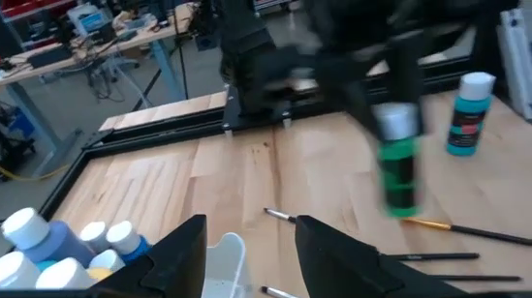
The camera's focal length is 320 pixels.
**Advance the TCP 8 cm along its approach direction: would it remain short of the white cap at pixel (24, 225)? Reply YES or NO.**
YES

**Give the distance from the end effector fingertips to the bottle at pixel (472, 103). I need it in centimetres. Use a full sentence.**
The bottle at pixel (472, 103) sits 37.6 cm from the gripper's fingertips.

**Find the left/right offset of the white cap at pixel (24, 225) relative to the tips of the gripper. I need it in centimetres. Use a full sentence.**
The side-to-side move that centers the gripper on the white cap at pixel (24, 225) is 16.7 cm left.

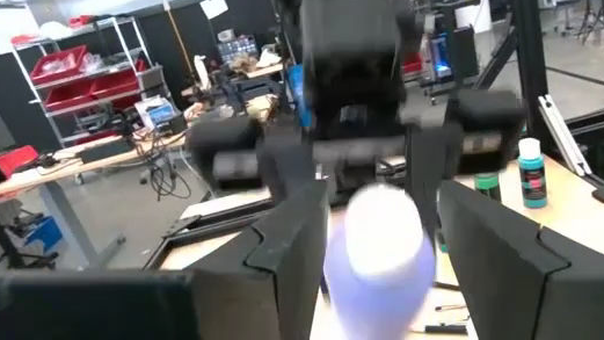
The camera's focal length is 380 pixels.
**Advance the TCP 1 cm along its approach direction: would it remain short of the white cap at pixel (380, 222)? Reply YES or NO.**
YES

